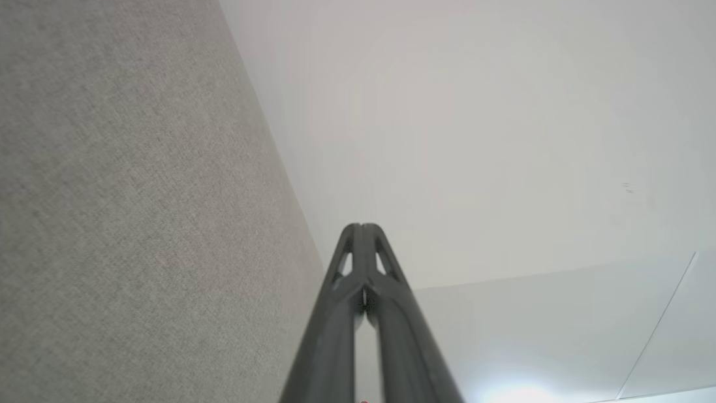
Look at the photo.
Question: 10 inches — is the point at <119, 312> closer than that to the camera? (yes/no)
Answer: yes

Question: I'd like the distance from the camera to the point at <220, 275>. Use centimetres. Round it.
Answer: 23

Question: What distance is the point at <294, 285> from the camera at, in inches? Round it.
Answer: 14

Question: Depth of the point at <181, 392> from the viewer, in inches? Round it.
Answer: 7

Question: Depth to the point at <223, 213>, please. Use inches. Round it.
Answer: 10

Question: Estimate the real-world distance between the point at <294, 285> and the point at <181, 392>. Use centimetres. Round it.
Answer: 16

